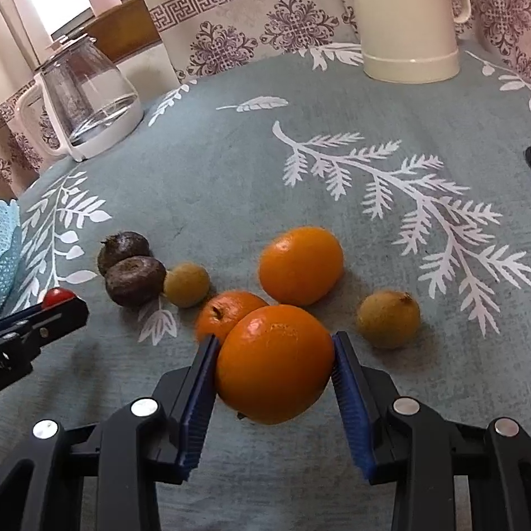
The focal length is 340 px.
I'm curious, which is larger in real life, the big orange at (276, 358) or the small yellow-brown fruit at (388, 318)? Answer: The big orange
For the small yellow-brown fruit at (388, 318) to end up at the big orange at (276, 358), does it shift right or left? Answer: Left
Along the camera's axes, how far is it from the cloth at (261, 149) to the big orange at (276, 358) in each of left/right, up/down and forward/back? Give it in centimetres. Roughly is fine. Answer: 1 centimetre right; 13 centimetres down; 21 centimetres back
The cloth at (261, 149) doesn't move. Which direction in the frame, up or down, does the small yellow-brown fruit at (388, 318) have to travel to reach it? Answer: Up
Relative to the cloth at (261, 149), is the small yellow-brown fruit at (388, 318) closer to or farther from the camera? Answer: Closer
